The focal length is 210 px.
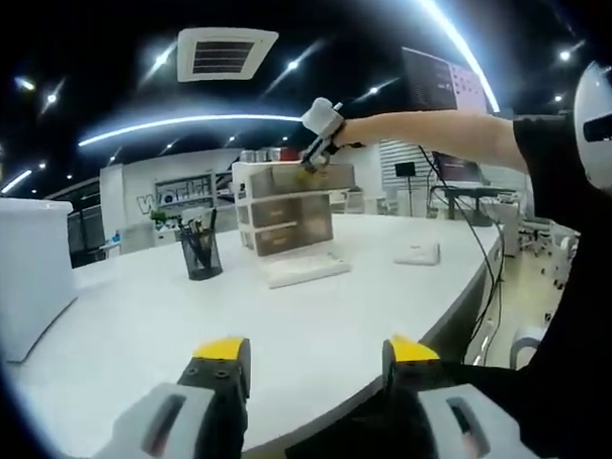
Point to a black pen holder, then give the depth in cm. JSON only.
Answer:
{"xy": [199, 254], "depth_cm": 39.8}

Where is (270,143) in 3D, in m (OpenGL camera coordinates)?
(-1.001, 2.409, -5.548)

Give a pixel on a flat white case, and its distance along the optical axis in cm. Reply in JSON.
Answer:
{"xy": [297, 269], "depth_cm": 35.9}

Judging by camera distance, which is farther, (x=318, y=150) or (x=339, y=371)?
(x=318, y=150)

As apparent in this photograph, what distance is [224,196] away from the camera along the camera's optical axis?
4903 millimetres

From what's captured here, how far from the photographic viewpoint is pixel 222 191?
4875 mm

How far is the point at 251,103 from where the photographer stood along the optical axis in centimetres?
325.1

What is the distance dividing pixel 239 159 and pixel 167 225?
3165mm

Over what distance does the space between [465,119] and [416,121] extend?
9.8 centimetres

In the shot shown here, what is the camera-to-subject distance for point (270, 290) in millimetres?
321

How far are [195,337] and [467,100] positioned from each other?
4.521 ft

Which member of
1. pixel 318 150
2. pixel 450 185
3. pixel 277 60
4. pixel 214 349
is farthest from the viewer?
pixel 277 60

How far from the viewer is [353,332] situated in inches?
7.63

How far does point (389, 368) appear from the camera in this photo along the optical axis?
0.256 ft

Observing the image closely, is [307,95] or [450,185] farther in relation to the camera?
[307,95]

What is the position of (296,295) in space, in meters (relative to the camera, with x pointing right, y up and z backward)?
(-0.014, -0.095, -0.295)

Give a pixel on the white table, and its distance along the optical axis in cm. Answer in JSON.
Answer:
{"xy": [171, 327], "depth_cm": 21.9}

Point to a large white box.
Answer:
(24, 271)

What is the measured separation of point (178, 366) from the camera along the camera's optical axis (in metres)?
0.149

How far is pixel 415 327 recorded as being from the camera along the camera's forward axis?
0.179 meters

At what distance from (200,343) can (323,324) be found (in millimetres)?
141
